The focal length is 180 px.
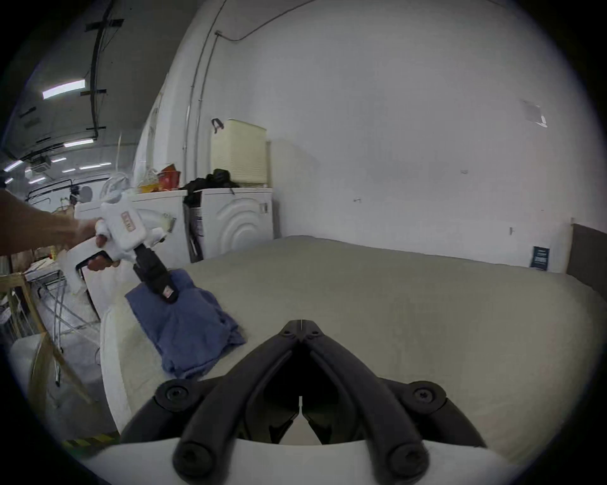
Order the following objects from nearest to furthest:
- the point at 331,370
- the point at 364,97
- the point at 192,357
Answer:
the point at 331,370 < the point at 192,357 < the point at 364,97

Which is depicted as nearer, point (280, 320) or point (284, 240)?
point (280, 320)

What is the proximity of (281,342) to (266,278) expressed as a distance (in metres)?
0.504

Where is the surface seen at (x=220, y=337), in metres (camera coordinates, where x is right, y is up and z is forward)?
(-0.140, -0.160, 0.258)

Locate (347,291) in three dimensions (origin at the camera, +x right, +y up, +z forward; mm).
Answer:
(122, -133, 473)

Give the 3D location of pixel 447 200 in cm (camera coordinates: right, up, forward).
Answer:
(77.4, 22.8, 74.8)

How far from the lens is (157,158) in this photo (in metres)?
1.300

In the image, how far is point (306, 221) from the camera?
4.226ft

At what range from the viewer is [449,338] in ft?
0.793

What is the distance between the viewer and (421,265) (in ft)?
2.150

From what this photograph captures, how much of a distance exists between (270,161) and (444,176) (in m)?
1.242

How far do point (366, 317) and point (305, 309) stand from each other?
0.452 ft

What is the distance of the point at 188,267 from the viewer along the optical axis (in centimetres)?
64.8

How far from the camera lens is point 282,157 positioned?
129.5cm

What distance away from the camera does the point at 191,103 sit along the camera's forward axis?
48.76 inches

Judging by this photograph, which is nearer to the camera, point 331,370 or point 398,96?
point 331,370

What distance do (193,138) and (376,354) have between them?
2078 mm

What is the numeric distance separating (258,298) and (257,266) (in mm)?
248

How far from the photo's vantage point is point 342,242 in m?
1.117

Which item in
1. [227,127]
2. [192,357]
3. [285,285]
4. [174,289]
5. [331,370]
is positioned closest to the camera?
[331,370]

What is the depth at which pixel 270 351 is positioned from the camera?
7.3 centimetres

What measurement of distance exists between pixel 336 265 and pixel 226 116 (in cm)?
195.8

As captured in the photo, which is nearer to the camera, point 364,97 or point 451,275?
point 451,275
